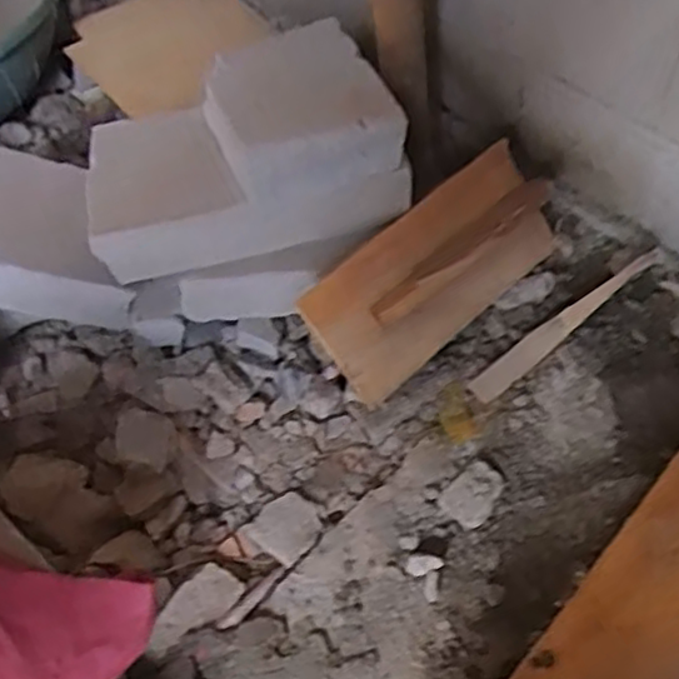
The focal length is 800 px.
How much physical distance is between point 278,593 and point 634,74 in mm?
795

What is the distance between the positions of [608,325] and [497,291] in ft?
0.566

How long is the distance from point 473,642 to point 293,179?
0.619m

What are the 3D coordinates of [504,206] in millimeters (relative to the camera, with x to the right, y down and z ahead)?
(231, -185, 1123)

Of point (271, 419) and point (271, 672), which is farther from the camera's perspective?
point (271, 419)

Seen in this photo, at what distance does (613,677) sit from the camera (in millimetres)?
882

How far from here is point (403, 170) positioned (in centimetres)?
107.0

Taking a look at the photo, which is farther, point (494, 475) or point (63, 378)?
point (63, 378)

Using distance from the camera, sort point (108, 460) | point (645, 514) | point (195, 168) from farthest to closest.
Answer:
point (108, 460)
point (195, 168)
point (645, 514)

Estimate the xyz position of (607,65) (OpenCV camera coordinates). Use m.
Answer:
(0.344, -0.351, 1.033)

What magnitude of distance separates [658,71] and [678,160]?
0.422 feet

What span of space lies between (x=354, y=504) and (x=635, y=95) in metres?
0.643

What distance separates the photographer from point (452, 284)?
109.1 cm

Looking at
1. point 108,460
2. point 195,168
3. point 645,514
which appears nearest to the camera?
point 645,514

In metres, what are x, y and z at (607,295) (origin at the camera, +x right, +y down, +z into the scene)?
(0.387, -0.063, 1.142)

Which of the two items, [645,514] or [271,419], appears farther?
[271,419]

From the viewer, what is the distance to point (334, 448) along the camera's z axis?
3.760 ft

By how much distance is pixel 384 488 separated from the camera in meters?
1.084

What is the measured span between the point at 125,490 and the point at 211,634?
10.29 inches

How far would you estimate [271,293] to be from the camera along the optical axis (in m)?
1.156

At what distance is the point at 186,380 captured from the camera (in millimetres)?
1221

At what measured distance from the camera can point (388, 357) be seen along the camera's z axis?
1061 mm

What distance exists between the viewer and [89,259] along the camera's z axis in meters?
1.072
